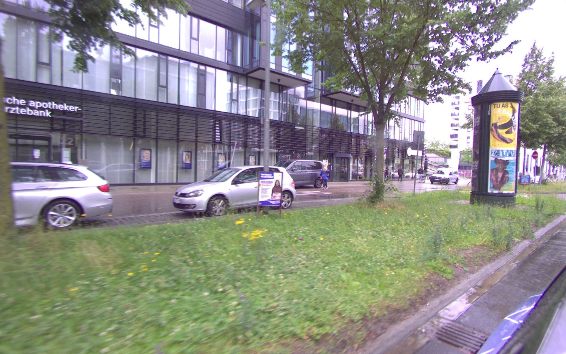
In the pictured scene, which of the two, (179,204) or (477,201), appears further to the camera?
(477,201)

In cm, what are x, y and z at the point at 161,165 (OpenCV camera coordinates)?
(-754, -50, 1882)

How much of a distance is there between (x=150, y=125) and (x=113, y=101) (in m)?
2.37

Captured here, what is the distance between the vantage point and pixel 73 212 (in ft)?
21.1

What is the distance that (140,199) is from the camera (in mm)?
11885

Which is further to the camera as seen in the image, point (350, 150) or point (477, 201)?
point (350, 150)

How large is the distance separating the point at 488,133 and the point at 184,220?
38.6ft

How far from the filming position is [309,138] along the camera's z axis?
26.1 metres

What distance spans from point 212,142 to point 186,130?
1.92 meters

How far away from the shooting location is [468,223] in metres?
6.29

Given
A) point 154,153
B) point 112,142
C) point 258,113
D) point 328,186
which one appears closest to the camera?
point 112,142

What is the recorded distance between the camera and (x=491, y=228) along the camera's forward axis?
6.28 meters

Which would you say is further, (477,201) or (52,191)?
(477,201)

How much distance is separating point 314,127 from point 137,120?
14597mm

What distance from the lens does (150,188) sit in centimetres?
1600

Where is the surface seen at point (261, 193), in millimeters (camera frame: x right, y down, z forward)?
(-467, 491, 7661)

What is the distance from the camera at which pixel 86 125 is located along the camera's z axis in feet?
52.2

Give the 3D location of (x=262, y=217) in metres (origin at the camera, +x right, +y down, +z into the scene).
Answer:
(-0.44, 1.07, 7.46)

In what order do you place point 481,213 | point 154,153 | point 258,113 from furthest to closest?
point 258,113, point 154,153, point 481,213

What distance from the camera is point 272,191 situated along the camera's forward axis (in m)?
7.74

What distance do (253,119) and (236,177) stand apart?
1396 centimetres

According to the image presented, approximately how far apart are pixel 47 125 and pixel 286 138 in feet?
54.0

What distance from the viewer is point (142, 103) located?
17.5m
